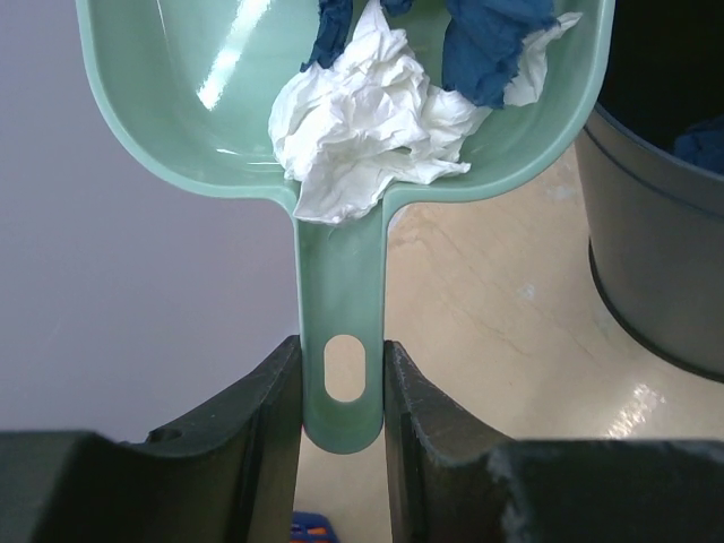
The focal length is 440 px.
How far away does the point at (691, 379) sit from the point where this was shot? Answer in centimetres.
33.8 cm

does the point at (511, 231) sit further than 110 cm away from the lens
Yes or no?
No

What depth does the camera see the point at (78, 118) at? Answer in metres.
0.306 m

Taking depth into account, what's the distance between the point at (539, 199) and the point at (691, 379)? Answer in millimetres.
210 mm

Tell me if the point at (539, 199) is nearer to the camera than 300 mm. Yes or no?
No

